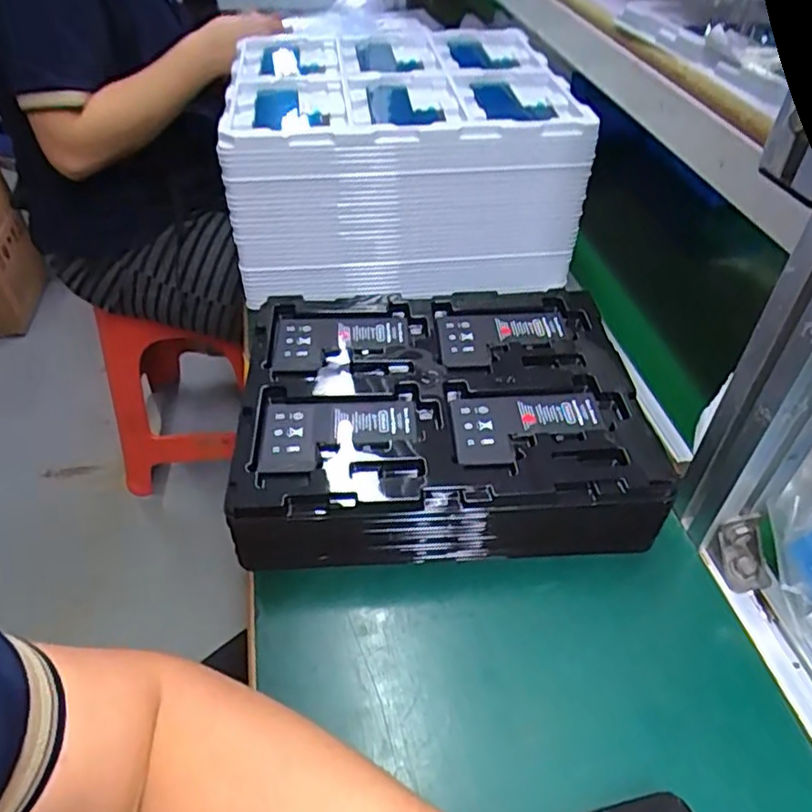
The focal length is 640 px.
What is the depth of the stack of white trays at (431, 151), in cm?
67.5
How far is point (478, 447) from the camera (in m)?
0.448
